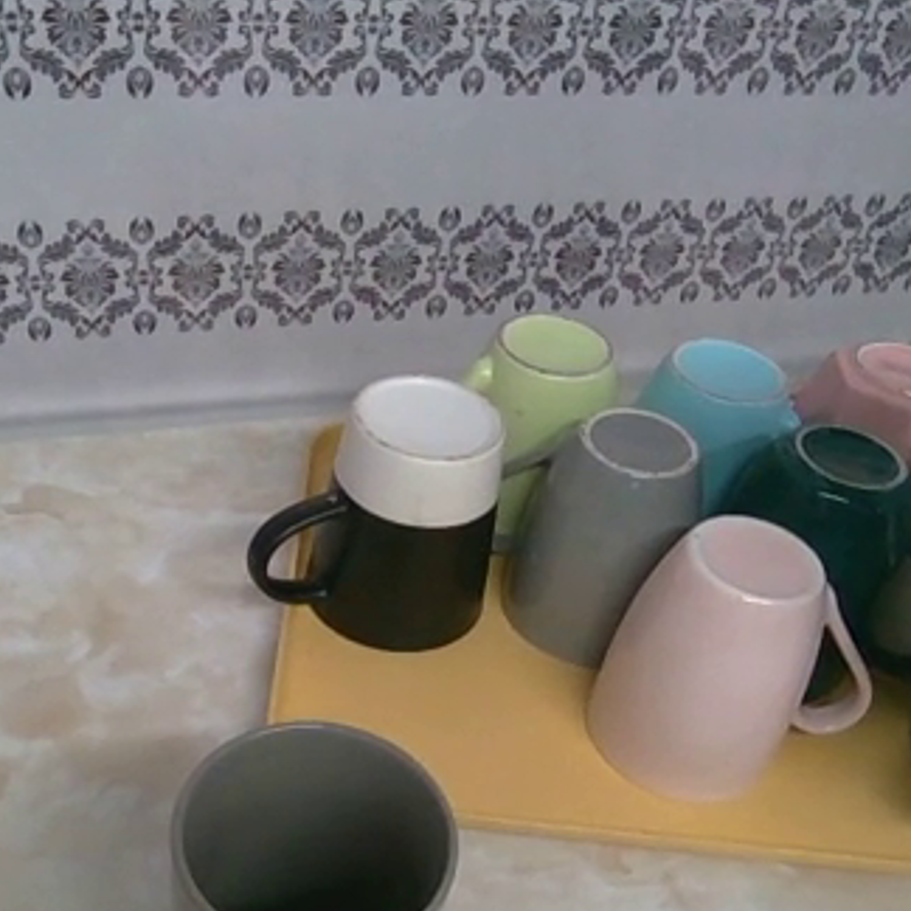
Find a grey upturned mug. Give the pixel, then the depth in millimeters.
(x=603, y=535), 477 mm
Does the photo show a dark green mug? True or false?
true
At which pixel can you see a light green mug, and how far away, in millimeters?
(x=555, y=380), 511 mm
